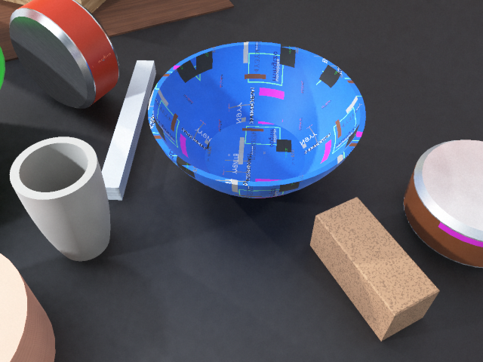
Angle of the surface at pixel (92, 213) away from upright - 3 degrees
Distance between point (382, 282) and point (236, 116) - 0.18 m
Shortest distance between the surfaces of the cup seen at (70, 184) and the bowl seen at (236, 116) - 0.04 m
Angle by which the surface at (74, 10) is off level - 24 degrees
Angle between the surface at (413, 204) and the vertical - 0 degrees
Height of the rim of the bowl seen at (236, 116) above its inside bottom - 0.05 m
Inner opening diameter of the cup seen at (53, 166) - 0.04 m
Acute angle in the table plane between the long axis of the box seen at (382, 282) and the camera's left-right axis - 62 degrees
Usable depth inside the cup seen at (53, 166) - 0.07 m
